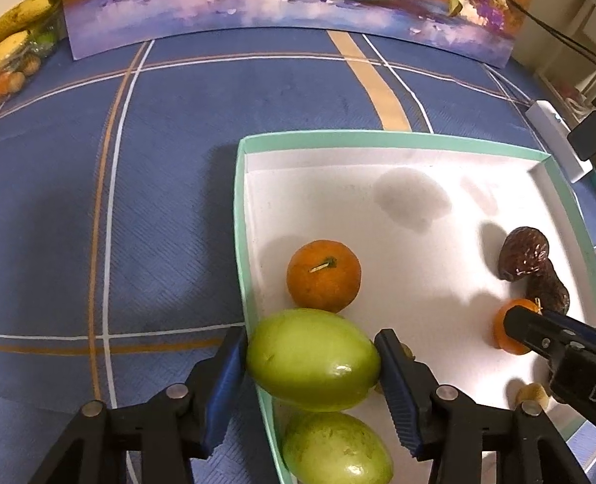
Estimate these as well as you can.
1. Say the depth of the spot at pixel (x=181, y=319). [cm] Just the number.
14.1
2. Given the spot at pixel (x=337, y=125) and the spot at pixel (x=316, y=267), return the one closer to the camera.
spot at pixel (x=316, y=267)
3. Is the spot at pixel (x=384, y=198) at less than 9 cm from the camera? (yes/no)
No.
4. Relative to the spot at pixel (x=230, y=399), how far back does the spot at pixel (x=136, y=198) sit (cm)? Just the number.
7.8
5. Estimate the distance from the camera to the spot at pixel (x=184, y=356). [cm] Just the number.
13.4
